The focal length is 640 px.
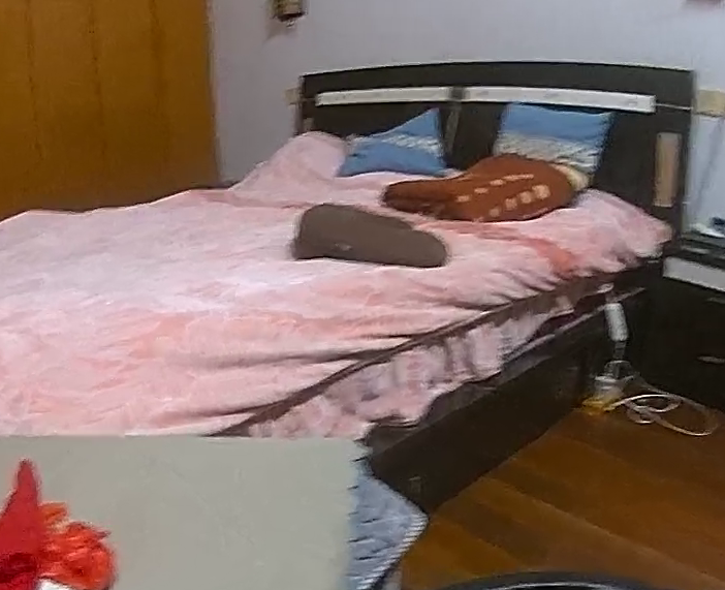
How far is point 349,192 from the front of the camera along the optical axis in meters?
2.231

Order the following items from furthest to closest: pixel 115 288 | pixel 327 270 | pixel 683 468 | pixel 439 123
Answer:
pixel 439 123 → pixel 683 468 → pixel 327 270 → pixel 115 288

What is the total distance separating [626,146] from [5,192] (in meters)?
2.861

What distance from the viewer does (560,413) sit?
1.648 m

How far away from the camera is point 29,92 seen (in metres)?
2.903

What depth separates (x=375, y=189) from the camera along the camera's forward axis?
216.7cm

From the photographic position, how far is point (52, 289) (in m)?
1.019

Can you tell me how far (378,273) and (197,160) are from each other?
2883mm

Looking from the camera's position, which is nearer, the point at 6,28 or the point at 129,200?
the point at 6,28

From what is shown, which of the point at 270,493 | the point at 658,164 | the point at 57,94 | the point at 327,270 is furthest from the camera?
the point at 57,94

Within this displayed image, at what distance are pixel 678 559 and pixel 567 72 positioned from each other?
5.749 ft

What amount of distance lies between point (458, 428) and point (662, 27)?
165.3cm

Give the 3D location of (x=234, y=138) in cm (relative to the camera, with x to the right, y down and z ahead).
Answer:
(-74.6, -95.6, 368.8)

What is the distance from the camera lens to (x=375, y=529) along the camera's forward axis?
0.628 m

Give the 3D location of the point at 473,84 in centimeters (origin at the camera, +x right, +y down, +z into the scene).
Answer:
(44.8, -87.6, 247.7)

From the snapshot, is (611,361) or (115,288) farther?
(611,361)

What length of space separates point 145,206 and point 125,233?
1.514 ft

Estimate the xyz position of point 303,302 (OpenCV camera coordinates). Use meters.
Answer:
(-0.098, 0.011, 1.050)

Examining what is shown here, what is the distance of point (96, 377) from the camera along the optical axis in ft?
2.647

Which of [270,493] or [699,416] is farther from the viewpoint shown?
[699,416]

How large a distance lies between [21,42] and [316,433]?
2.949m

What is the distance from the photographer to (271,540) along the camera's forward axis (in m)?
0.462

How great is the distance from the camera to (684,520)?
1.205 meters
